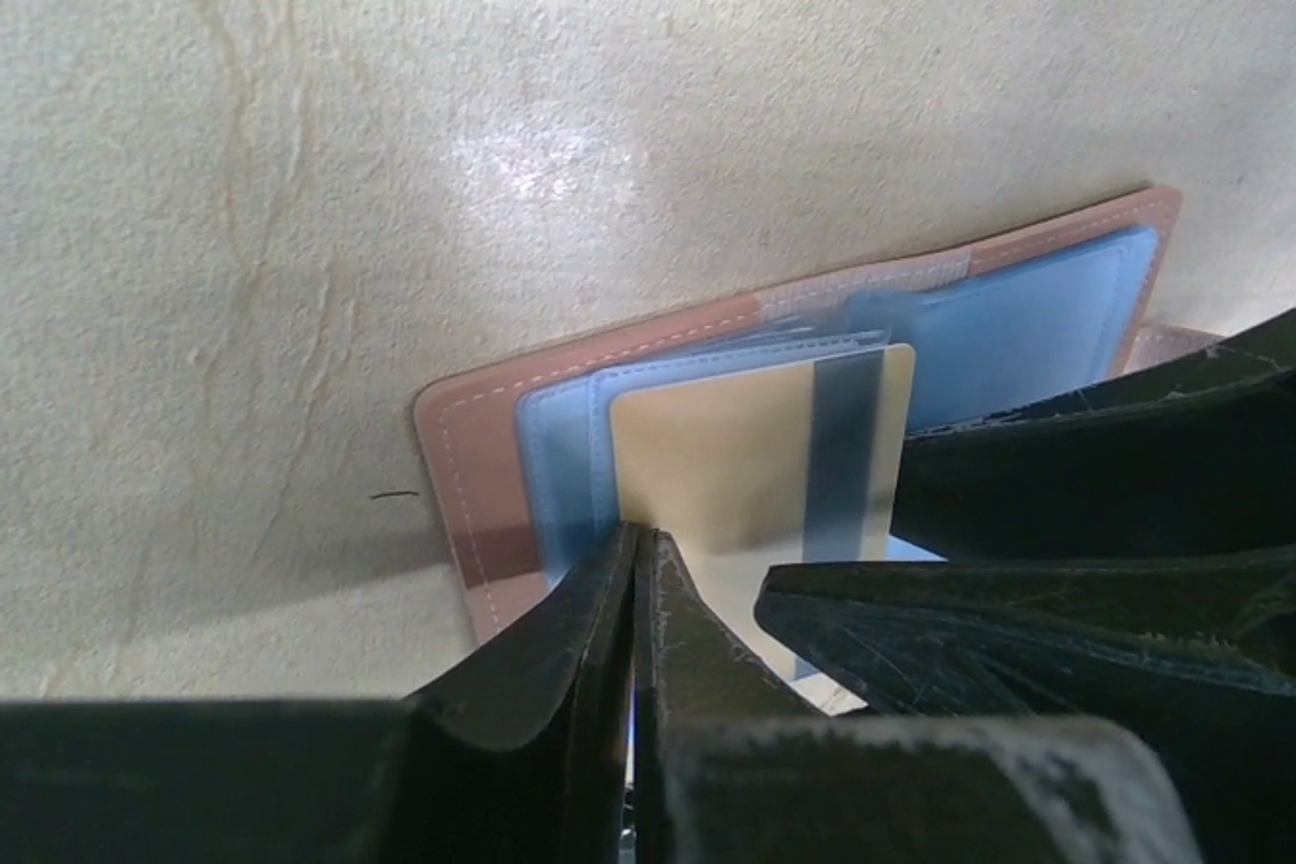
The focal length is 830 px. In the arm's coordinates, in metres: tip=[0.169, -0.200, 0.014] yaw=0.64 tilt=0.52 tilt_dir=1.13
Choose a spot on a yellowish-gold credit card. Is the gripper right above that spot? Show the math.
Yellowish-gold credit card: pixel (739, 459)
Going straight down, the gripper lands at: (616, 512)
Gap right in the picture: about 0.020 m
Gap up in the picture: about 0.013 m
Picture right, in the arm's axes = (cos(yaw), sin(yaw)) = (cos(0.64), sin(0.64)) = (0.802, 0.597)
Picture up, in the arm's axes = (-sin(yaw), cos(yaw)) = (-0.597, 0.802)
Move = gap right * picture right + gap up * picture up = 0.020 * (0.802, 0.597) + 0.013 * (-0.597, 0.802) = (0.008, 0.022) m
New position = tip + move = (0.169, -0.200) + (0.008, 0.022) = (0.177, -0.178) m
Length of the move = sqrt(0.008^2 + 0.022^2) = 0.023 m
Lined up (within 0.02 m)? 0.023 >= 0.02, so no
